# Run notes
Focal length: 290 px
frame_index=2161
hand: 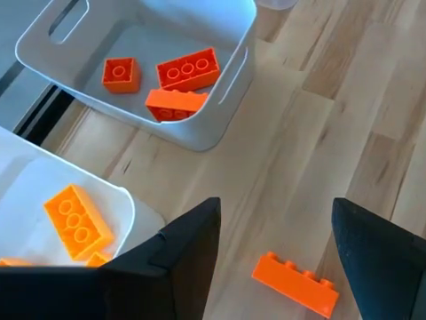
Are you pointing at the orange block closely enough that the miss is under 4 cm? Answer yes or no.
No
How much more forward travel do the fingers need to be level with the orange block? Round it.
8 cm
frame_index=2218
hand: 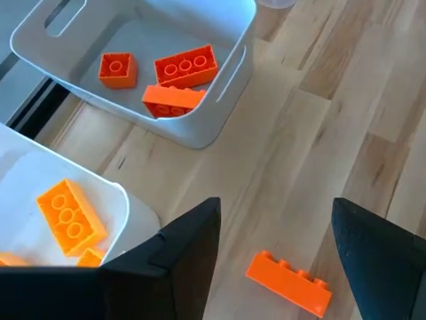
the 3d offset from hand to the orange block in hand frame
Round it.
Right 2 cm, then down 10 cm, then forward 8 cm
